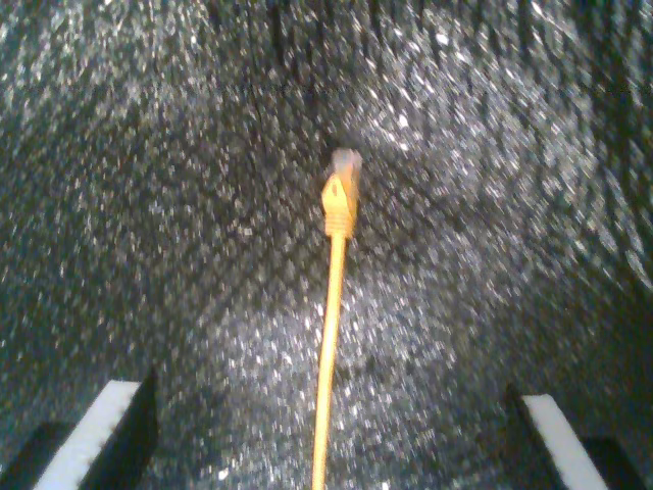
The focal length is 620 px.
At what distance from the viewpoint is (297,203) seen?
0.278m

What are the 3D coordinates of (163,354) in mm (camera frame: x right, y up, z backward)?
(-77, -51, -284)

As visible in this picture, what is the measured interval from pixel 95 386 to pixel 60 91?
0.130 m

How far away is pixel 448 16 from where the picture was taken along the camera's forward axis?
26.5 centimetres

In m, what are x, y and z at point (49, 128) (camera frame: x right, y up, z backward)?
(-0.121, 0.049, -0.266)

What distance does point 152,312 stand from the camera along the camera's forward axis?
0.921 ft

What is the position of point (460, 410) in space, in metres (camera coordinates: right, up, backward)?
(0.060, -0.079, -0.295)

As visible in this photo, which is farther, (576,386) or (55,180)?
(576,386)

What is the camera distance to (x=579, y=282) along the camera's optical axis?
289mm

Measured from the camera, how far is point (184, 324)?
0.282 meters

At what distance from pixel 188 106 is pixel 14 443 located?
0.173 meters

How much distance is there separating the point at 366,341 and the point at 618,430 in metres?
0.130

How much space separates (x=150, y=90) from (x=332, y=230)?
0.320 ft

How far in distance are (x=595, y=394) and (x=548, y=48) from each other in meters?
0.161

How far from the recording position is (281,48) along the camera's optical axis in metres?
0.266

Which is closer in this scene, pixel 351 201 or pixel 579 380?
pixel 351 201

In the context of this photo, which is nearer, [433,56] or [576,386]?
[433,56]

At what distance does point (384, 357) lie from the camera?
0.289 metres

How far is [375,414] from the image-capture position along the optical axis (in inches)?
11.52

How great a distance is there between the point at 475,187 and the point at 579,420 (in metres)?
0.123

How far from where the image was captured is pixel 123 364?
0.929 ft
